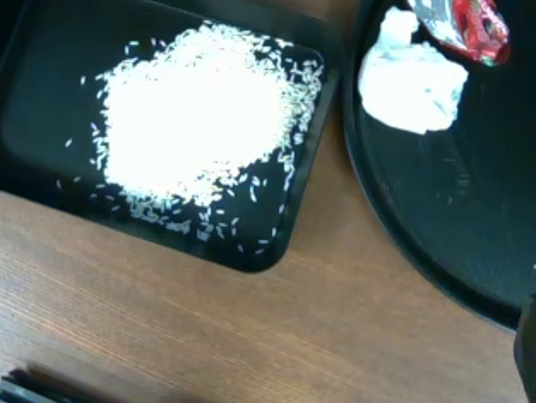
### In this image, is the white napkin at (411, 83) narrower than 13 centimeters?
yes

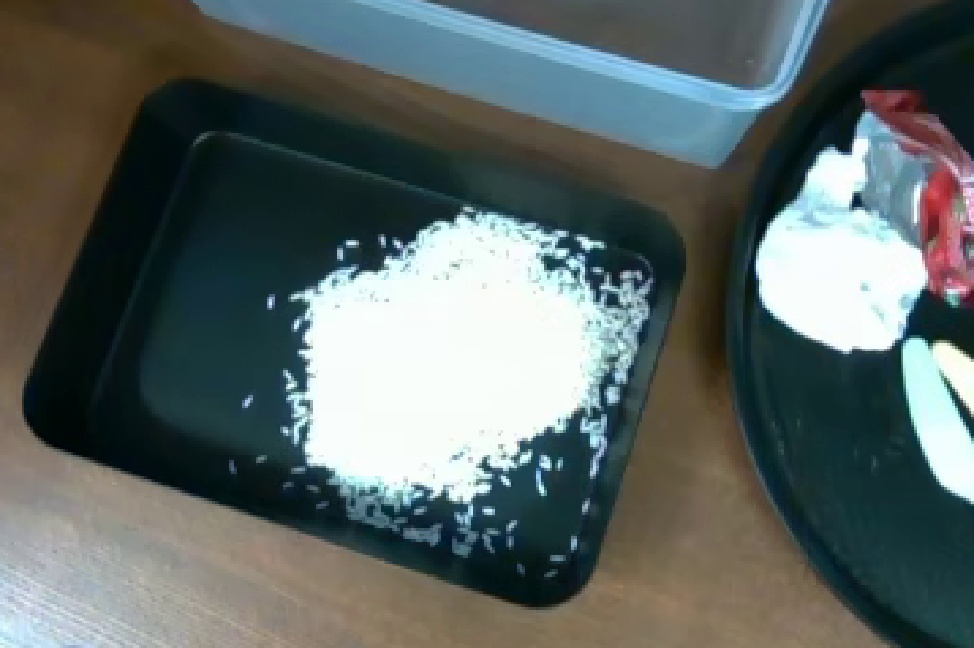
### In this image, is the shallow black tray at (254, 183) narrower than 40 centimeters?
yes

